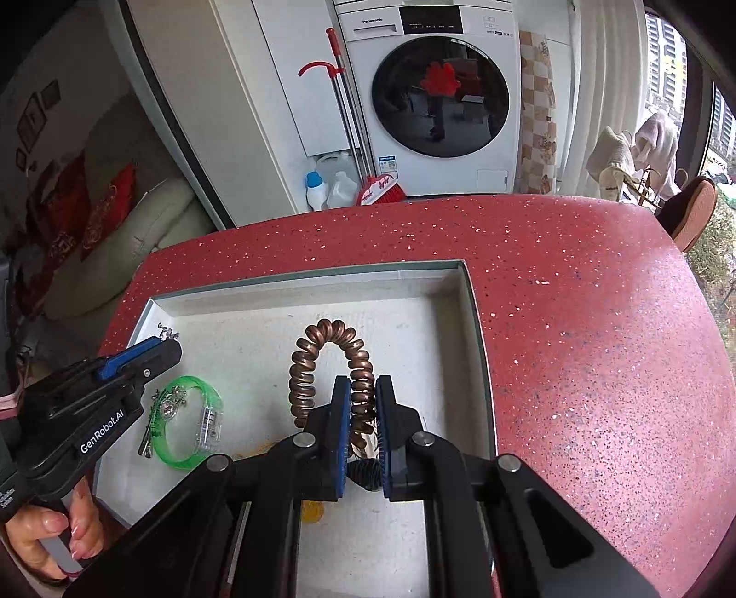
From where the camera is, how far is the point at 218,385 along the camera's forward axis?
197mm

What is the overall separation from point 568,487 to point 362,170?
3.518ft

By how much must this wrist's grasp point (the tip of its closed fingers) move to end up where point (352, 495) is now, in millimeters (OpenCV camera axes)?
(-6, 66, 8)

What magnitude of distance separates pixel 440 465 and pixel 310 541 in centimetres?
12.2

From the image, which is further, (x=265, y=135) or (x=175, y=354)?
(x=265, y=135)

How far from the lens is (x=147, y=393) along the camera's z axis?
207 millimetres

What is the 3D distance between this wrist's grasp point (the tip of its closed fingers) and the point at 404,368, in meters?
0.054

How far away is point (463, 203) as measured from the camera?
0.265m

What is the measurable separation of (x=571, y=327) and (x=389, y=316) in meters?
0.139

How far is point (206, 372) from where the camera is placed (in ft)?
0.677

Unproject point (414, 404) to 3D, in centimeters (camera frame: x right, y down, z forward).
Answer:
(3.2, 5.4, 16.1)

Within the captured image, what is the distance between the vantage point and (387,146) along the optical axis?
3.066ft

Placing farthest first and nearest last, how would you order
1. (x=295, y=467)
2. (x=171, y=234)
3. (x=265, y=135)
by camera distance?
(x=171, y=234) > (x=265, y=135) > (x=295, y=467)

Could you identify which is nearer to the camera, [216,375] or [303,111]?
[216,375]

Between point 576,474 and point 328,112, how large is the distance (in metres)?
1.168

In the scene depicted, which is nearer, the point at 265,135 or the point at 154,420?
the point at 154,420

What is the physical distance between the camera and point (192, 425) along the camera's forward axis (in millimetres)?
180

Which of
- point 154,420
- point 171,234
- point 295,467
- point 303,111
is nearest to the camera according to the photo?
point 295,467

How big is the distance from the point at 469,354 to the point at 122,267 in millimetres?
942

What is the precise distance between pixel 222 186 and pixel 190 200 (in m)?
0.160

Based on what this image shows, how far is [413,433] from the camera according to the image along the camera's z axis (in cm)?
7.7

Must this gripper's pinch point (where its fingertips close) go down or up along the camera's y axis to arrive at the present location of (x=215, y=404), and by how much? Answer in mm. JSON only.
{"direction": "down", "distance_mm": 28}

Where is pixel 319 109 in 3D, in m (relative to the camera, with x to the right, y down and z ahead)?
(-0.154, -0.770, 0.855)

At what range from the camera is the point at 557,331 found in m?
0.168

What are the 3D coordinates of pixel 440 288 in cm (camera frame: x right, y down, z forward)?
(5.7, -1.9, 19.4)

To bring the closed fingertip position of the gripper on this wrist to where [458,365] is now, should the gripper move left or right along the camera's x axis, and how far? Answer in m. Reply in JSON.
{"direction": "right", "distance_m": 0.061}

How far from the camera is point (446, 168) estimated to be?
988mm
